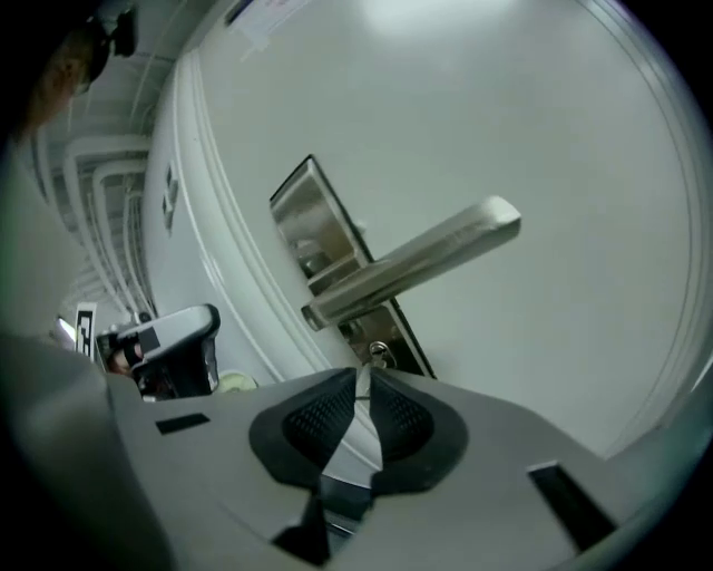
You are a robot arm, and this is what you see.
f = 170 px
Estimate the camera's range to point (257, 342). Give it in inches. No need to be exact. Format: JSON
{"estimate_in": 9}
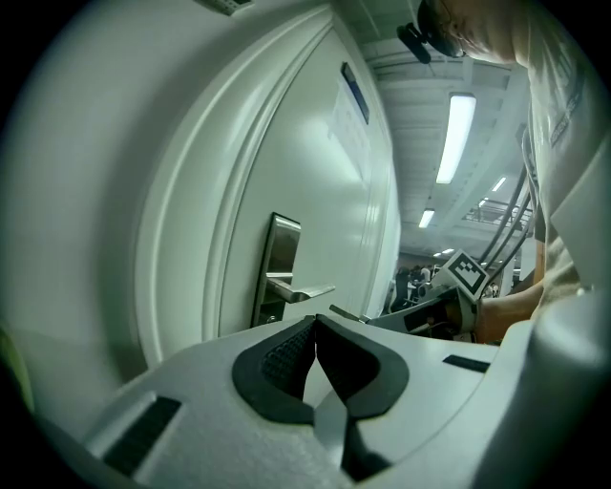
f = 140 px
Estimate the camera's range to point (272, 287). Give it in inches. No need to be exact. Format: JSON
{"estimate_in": 9}
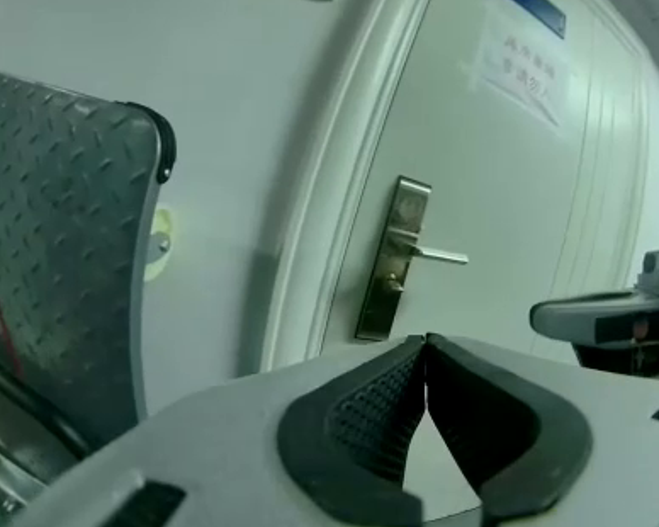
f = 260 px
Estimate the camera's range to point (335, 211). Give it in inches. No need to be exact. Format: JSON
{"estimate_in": 18}
